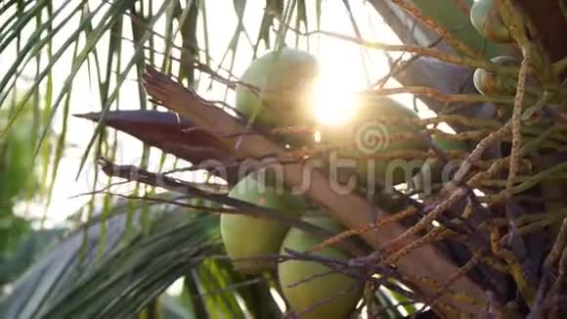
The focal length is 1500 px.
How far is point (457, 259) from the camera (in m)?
3.486
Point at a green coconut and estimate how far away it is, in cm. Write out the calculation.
Location: (377, 141)
Endpoints: (358, 100), (406, 180)
Size in pixels = √((406 − 358)² + (180 − 100)²) = 93 px
True size ≈ 20.0 cm
Depth = focal length × true size ÷ size in pixels = 1500 × 20.0 ÷ 93 = 322.6 cm
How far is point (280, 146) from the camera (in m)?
3.436
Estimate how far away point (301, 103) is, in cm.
328.4
